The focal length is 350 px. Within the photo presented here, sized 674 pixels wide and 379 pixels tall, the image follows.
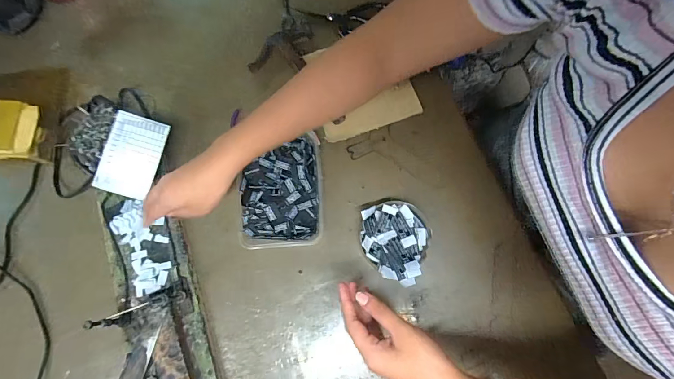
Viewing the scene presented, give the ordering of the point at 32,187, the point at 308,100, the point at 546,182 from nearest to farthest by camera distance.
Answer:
the point at 546,182, the point at 308,100, the point at 32,187

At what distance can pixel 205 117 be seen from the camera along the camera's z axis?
57.2cm

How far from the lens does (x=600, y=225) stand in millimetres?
232

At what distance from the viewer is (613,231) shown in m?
0.223

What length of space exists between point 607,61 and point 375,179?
0.361m

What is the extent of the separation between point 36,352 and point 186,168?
0.366 metres

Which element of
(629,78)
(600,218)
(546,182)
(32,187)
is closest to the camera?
(629,78)

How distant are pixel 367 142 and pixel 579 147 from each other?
1.126 ft

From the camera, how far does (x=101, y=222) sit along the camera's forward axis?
51.1 cm

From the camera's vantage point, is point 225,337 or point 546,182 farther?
point 225,337

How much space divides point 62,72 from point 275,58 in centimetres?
34.0

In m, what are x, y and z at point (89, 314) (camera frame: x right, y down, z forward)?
(-0.355, 0.179, 0.498)

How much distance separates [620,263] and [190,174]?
1.297 ft

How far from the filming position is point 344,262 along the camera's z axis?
1.667 ft

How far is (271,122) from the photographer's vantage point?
15.18 inches

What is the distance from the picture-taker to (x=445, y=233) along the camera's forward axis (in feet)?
1.723

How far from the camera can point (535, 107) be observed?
27.2 centimetres

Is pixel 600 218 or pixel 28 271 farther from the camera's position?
pixel 28 271

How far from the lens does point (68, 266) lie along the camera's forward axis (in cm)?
51.0

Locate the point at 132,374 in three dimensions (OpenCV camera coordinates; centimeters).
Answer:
(-25.6, 23.1, 43.5)

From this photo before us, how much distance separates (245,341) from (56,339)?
270mm

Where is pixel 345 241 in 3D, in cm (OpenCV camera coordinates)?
(1.3, 7.8, 51.8)

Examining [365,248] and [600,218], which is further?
[365,248]
